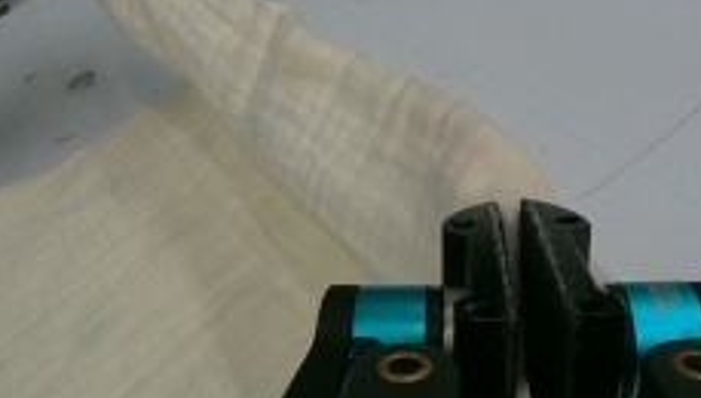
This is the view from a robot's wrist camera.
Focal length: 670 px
**Question:** How far from point [577, 157] is point [169, 35]? Use centimetres. A rough figure will do. Spell it out.
**Answer:** sixteen centimetres

**Question:** Kindly provide the distance between point [267, 203] and point [26, 142]. Use centimetres. A rough figure will do. Spell it out.
**Answer:** eighteen centimetres

**Question:** what is distance between point [586, 130] and point [359, 19]
Use centimetres. A rough figure will do. Spell it out.
**Answer:** fifteen centimetres

**Question:** Find the distance between point [267, 203] and the camera. Use centimetres. A rough figure will do. Spell it out.
**Answer:** twenty-seven centimetres

**Question:** What is the depth value of point [586, 130]? Use centimetres. A rough figure will do. Spell it out.
**Answer:** twenty-two centimetres

**Question:** Which has the larger depth value, point [411, 326] or point [169, 35]?
**Answer:** point [169, 35]

